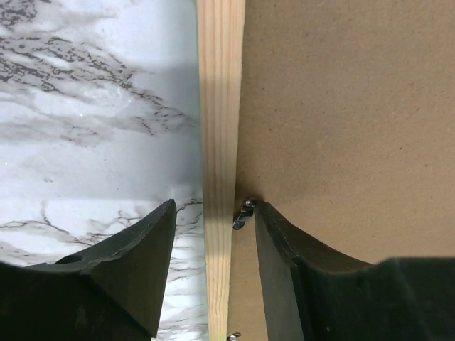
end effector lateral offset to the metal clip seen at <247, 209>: Right by 1.6 cm
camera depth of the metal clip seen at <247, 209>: 15.5 cm
